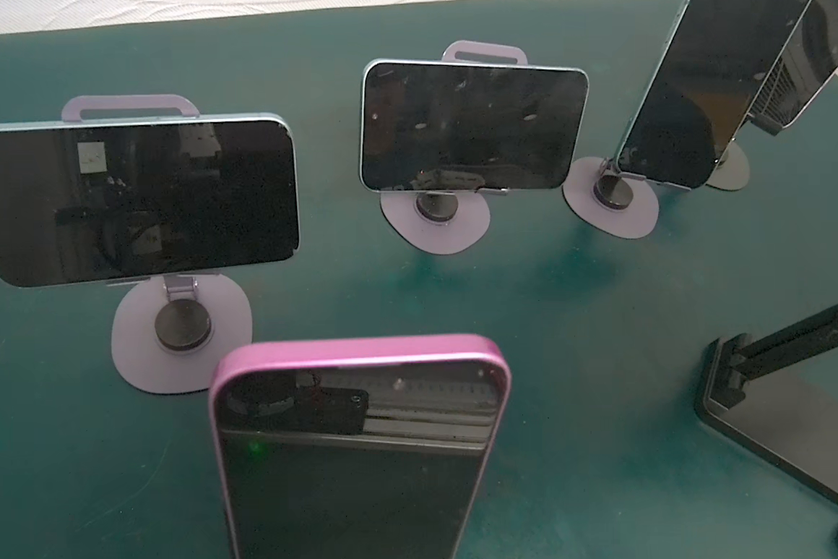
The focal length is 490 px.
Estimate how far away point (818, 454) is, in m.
0.317
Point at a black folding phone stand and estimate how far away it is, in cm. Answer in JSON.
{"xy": [778, 414], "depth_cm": 32.7}
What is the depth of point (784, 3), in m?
0.296
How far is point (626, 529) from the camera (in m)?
0.283
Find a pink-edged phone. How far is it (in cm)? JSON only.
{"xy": [354, 429], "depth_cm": 11.9}
